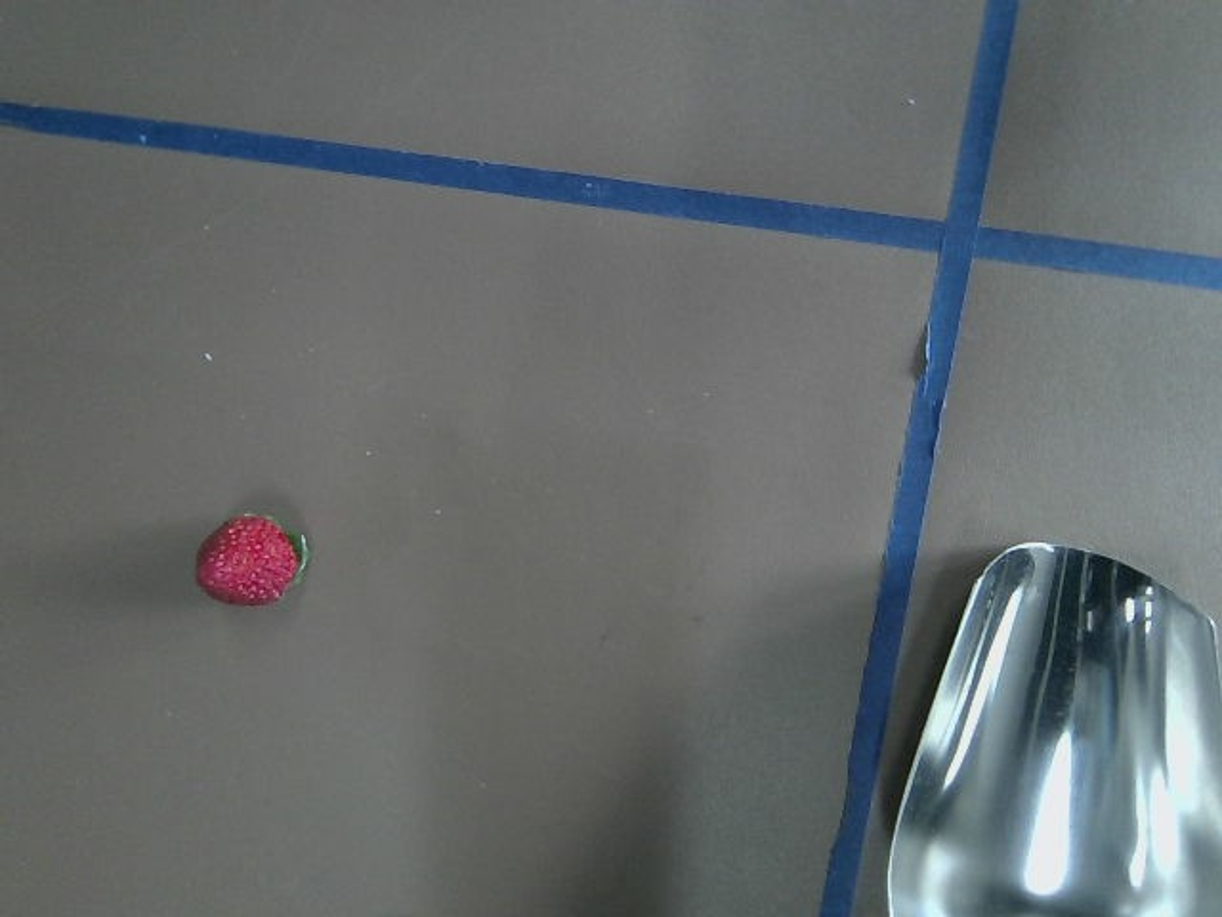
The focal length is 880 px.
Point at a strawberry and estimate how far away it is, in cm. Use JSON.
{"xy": [249, 562], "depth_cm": 29.3}
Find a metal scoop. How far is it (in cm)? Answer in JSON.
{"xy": [1062, 797], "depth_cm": 26.9}
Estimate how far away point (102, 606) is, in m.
0.327
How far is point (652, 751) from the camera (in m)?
0.304
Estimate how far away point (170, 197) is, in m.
0.318
